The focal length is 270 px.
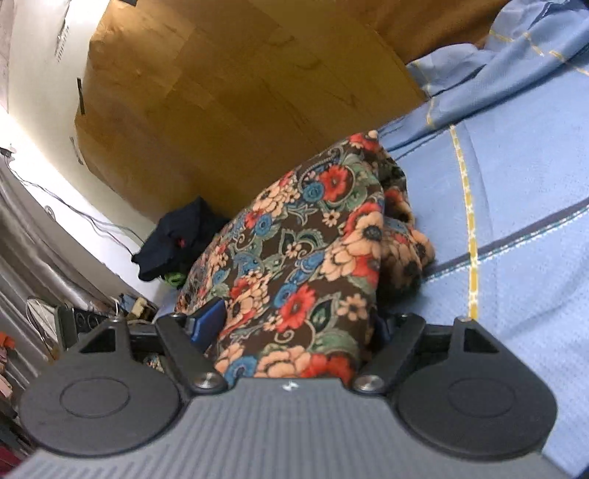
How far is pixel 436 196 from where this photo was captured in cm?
22.8

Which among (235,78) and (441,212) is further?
(235,78)

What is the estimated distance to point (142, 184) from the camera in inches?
27.60

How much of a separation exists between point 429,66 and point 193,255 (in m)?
0.616

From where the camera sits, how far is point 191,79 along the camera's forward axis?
17.57 inches

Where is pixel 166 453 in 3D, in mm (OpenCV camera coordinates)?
(-21, 38, 32)

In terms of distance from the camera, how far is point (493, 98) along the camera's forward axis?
223mm

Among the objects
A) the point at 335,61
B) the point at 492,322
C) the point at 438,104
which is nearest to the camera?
the point at 492,322

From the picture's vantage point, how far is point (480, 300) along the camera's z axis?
5.23 inches

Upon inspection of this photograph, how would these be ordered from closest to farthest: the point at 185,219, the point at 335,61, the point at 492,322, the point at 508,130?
the point at 492,322 → the point at 508,130 → the point at 335,61 → the point at 185,219

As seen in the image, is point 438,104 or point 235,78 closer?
point 438,104

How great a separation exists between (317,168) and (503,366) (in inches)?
5.96

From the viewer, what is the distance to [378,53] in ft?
1.049

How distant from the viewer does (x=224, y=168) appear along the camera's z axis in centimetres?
58.0

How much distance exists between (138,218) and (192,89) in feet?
1.818

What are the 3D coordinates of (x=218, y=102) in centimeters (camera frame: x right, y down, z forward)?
(-13.3, -24.9, 47.1)

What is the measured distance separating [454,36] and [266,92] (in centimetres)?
32.0

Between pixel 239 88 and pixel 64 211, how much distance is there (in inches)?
34.30

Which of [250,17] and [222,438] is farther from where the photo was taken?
[250,17]

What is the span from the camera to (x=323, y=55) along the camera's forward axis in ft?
1.167

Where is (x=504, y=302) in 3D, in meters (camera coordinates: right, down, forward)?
(0.123, 0.039, 0.117)

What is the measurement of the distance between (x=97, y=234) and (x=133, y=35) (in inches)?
29.80

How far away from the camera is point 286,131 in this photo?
18.66 inches
